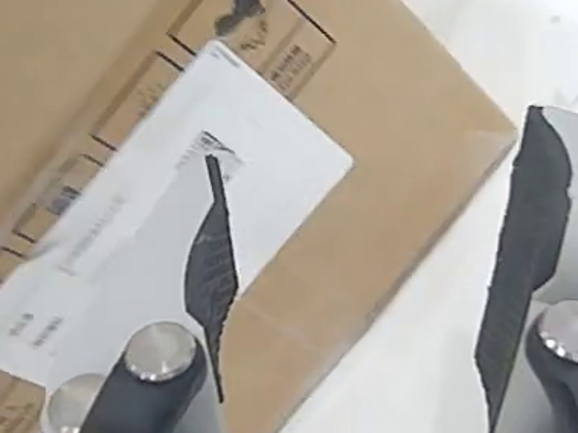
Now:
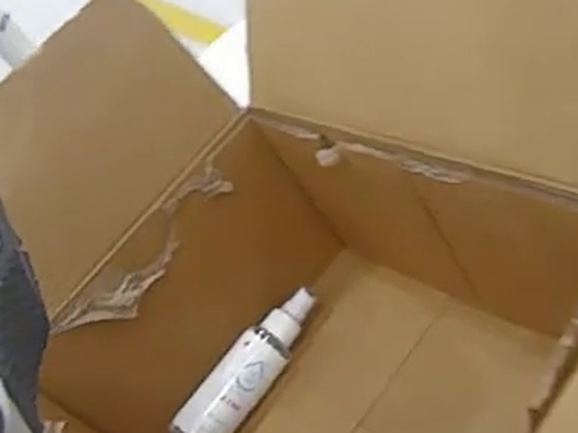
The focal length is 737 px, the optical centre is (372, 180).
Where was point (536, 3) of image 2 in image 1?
out of view
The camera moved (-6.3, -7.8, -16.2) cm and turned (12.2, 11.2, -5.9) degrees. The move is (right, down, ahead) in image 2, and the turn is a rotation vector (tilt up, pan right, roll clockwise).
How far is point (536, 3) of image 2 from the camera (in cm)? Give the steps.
Match in image 1: out of view, so can't triangulate
Depth by eye ≈ 32.3 cm
